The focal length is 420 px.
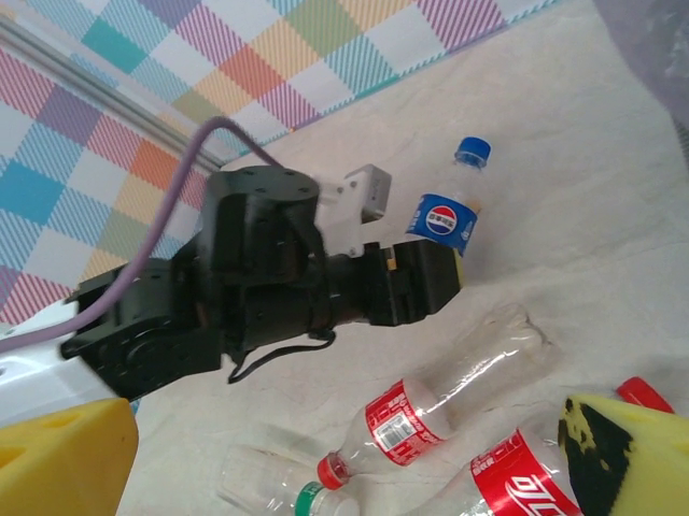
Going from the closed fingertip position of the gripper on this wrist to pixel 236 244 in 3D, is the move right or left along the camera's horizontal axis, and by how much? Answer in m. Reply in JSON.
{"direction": "left", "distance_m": 0.061}

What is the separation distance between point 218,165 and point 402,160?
0.571 meters

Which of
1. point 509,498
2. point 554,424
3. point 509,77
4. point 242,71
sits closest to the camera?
point 509,498

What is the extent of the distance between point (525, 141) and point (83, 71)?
802mm

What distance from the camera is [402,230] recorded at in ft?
1.689

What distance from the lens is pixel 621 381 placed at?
30.7 centimetres

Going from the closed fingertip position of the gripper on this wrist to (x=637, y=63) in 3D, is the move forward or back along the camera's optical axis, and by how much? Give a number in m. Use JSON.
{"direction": "forward", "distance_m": 0.064}

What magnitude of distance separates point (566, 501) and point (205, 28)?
74.6 centimetres

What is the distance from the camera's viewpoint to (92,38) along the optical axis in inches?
28.58

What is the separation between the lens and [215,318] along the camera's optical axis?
0.257 meters

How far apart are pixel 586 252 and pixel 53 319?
0.401m

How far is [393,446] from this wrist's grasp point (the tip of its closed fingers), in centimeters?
28.4

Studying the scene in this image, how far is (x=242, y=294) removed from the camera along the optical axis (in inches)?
10.34

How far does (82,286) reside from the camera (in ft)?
0.896

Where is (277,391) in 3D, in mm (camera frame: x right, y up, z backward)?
(-80, -171, -543)

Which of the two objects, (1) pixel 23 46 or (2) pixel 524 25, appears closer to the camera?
(2) pixel 524 25

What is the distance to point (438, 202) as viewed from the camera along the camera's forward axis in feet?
1.215

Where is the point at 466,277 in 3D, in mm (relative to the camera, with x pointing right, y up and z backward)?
(129, -19, -429)

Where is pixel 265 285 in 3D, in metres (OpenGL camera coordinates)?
(-0.047, -0.017, -0.269)

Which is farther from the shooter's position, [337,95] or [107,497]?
[337,95]

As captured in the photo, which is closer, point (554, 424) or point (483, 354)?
point (554, 424)

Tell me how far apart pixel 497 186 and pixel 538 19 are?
23.6 cm

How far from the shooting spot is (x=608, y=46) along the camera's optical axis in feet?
1.410

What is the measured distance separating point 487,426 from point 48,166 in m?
0.827

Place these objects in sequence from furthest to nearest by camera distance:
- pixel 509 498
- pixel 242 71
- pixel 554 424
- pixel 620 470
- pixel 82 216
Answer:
1. pixel 82 216
2. pixel 242 71
3. pixel 554 424
4. pixel 509 498
5. pixel 620 470

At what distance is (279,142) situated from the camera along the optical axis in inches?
32.43

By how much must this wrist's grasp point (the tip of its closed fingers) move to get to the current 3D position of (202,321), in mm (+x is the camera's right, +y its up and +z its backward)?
(-84, -3, -163)
